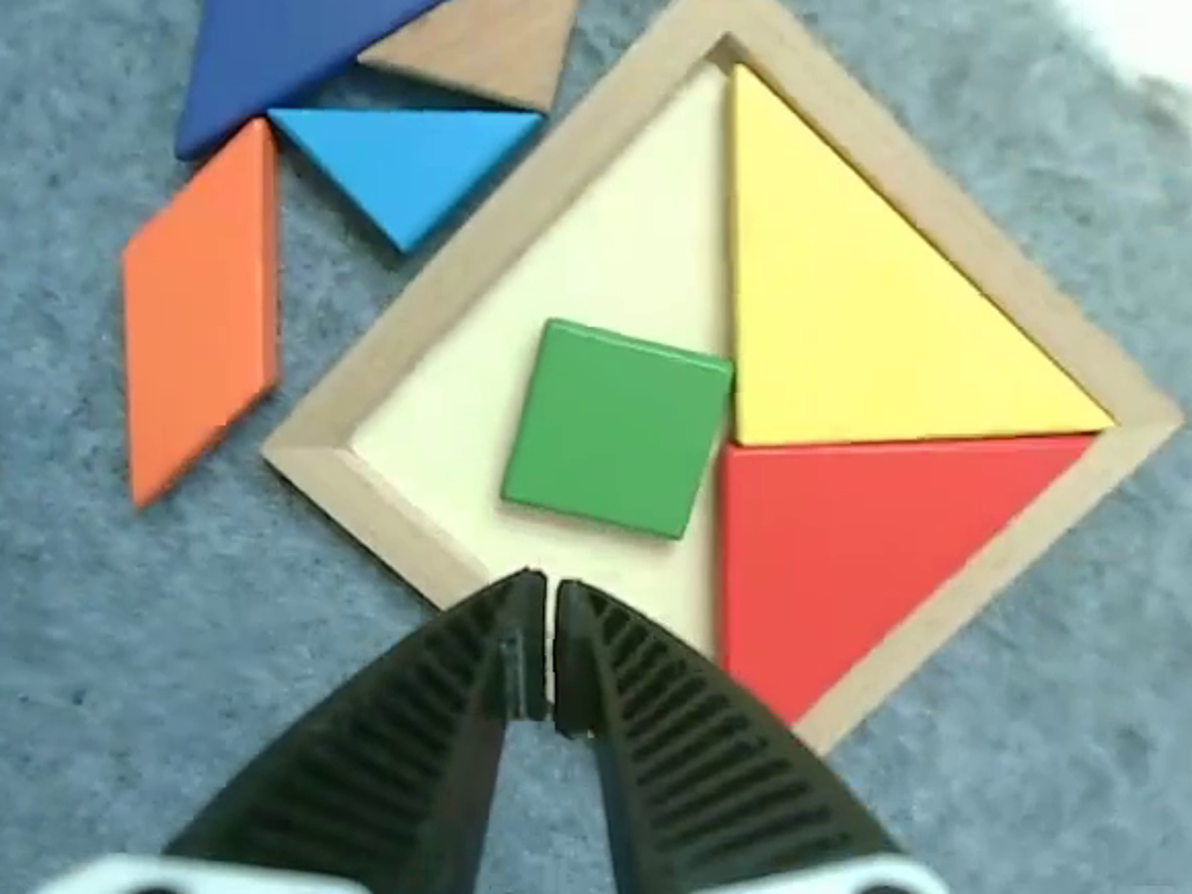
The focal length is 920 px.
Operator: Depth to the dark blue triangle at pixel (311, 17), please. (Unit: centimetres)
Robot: 15.8
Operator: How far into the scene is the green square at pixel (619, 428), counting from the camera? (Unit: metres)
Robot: 0.170
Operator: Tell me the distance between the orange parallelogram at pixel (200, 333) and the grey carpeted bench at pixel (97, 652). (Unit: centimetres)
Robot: 7.1
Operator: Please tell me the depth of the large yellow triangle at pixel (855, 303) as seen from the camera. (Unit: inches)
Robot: 6.5
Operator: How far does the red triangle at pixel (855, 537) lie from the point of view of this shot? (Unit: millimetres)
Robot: 172
